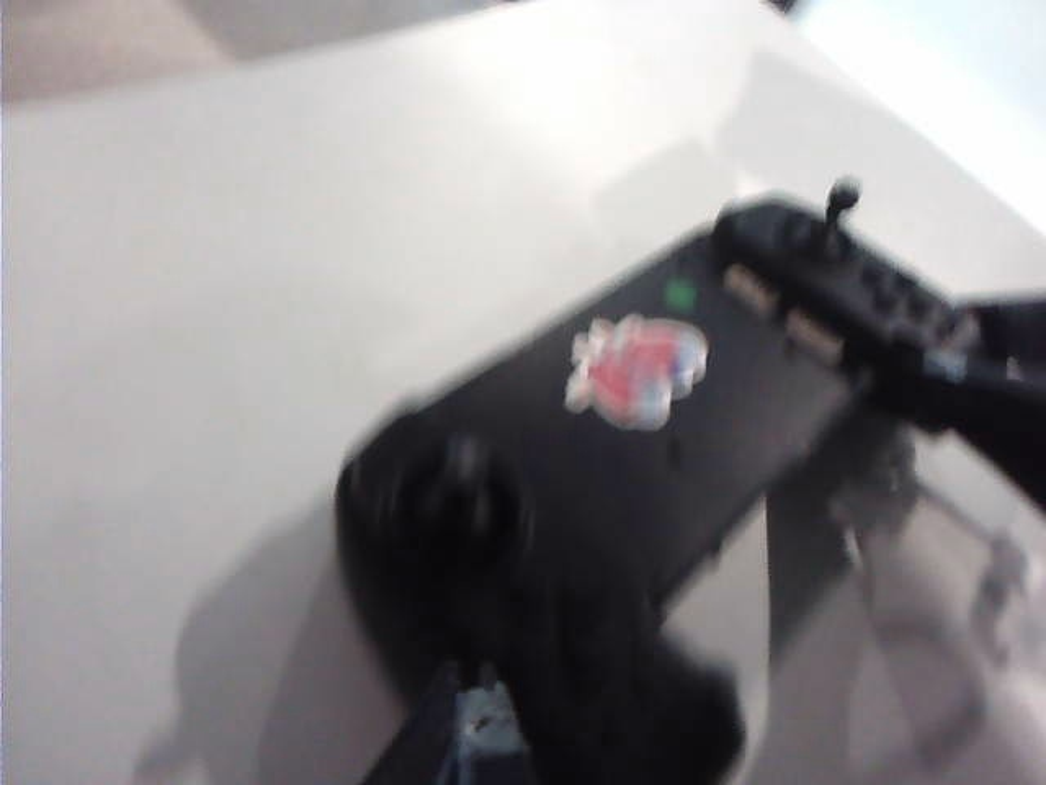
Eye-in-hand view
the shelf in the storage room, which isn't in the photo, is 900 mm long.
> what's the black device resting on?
the black device is resting on a white surface that looks like a tabletop.
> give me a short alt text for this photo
blurry black device on a white table
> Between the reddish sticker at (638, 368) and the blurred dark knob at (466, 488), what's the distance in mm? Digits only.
77
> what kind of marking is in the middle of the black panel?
a red, white and blue sticker
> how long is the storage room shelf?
the storage room shelf is 900 mm long.
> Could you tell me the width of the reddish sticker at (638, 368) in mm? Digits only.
40
